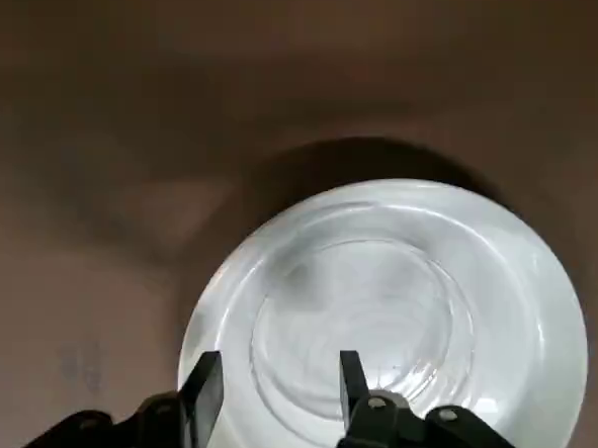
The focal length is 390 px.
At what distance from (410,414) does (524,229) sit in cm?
10.8

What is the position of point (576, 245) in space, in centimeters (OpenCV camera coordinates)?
(13.9, 1.1, 19.2)

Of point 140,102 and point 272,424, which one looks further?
point 272,424

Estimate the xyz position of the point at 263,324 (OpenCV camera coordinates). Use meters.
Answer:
(-0.016, 0.047, 0.182)

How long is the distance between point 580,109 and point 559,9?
0.05 metres

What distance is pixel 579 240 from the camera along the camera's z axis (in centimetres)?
19.2

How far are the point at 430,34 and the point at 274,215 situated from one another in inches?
4.19

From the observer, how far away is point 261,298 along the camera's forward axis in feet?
0.59

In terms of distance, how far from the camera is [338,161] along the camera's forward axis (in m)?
0.18

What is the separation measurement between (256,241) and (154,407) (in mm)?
79

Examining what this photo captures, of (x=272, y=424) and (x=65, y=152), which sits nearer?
(x=65, y=152)

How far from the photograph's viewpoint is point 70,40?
163mm

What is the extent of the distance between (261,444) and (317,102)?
16.4 centimetres

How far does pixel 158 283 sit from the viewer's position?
0.18 m

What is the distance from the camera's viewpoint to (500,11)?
6.84 inches

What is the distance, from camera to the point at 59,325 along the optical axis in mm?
179

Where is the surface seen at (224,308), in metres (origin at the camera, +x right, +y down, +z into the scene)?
(-0.033, 0.038, 0.173)

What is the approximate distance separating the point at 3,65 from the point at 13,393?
14.6cm

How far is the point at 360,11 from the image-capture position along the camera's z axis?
0.555ft

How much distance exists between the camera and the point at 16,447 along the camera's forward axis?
18.6 centimetres
